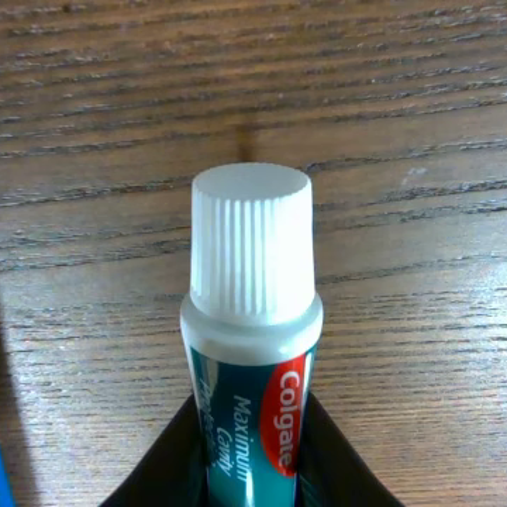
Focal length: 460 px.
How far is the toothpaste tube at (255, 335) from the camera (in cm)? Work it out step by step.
Physical span: about 1.9 cm
Endpoints: (183, 335), (318, 335)
Span in pixels = 318 - 183 = 135 px
Distance from the camera = focal length * physical span / span in pixels = 460 * 1.9 / 135 = 6.5 cm
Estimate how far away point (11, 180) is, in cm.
7.4
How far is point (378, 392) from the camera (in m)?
0.094
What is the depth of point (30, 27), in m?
0.064
